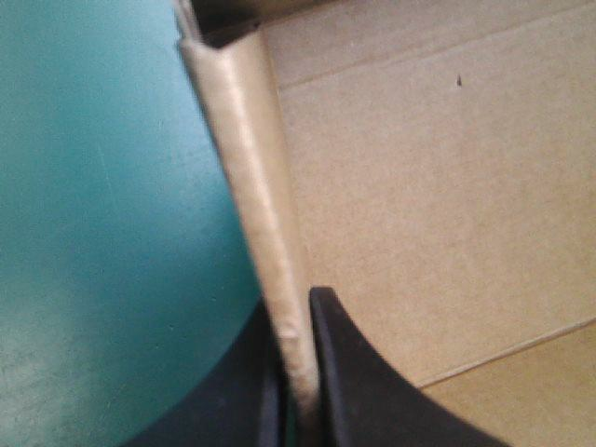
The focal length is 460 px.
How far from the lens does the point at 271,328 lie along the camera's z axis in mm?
94

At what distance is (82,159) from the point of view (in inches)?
11.23

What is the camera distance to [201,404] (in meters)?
0.069

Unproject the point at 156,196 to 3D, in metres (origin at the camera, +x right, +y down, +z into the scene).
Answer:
(-0.086, -0.003, 0.289)

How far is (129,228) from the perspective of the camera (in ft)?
0.932

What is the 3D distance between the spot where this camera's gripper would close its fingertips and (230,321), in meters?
0.177

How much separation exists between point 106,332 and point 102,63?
0.167 metres

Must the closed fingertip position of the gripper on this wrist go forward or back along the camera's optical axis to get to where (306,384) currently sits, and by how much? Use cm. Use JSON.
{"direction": "back", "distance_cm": 2.6}

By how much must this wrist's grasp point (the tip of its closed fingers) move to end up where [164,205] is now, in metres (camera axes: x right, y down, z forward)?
(-0.083, -0.029, 0.169)

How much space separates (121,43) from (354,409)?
0.294 metres

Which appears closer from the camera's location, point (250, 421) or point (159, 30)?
point (250, 421)

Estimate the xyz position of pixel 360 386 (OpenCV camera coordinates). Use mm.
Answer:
(10, 29, 73)

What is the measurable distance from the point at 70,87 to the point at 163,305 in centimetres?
14.8

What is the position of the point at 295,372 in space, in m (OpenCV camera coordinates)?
(0.000, 0.034, 0.093)

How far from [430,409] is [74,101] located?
288 mm

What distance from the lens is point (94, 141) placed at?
0.288 meters

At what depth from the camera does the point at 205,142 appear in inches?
11.78

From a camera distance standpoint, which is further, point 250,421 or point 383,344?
point 383,344

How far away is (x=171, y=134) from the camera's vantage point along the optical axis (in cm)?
29.6

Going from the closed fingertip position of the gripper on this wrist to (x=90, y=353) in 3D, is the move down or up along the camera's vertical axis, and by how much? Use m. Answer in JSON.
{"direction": "down", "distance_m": 0.057}

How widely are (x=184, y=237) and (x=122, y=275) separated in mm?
43

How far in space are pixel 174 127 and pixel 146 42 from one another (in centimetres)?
5.9

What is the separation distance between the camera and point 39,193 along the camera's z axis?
0.913ft

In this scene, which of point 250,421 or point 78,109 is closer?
point 250,421

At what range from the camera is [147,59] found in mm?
301
